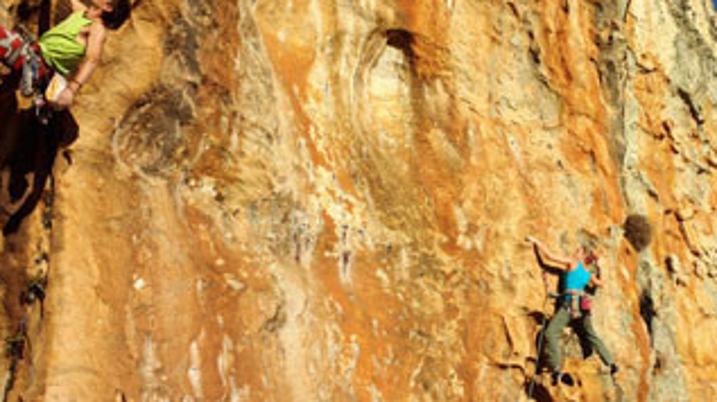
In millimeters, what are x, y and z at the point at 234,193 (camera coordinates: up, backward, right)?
(77, -9938, -1228)

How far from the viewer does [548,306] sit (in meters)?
12.9

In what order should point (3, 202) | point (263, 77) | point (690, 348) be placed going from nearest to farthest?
point (3, 202) < point (263, 77) < point (690, 348)

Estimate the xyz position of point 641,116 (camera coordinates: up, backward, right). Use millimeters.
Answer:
(1606, -17902, 5324)

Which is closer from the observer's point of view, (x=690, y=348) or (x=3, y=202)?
(x=3, y=202)

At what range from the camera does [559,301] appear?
13.0 metres

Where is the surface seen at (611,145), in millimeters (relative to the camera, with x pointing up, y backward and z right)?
(894, -15281, 4061)

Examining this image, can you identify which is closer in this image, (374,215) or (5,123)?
(5,123)

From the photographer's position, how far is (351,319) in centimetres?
1055

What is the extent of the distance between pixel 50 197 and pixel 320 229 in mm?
2881

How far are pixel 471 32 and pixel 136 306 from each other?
6.43 meters

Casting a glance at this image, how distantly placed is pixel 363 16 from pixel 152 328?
5101 millimetres

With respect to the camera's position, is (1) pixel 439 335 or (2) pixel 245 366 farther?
(1) pixel 439 335

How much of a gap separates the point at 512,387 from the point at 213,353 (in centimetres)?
442

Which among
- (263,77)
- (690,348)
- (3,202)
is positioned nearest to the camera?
(3,202)

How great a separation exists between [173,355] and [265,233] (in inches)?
66.7

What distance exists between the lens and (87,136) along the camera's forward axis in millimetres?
9006

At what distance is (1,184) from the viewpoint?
8954 mm

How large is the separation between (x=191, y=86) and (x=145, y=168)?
0.97 m

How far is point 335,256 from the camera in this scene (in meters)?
10.7

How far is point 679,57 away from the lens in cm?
1939

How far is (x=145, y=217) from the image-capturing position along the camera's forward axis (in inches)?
362

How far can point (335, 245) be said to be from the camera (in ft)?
35.1
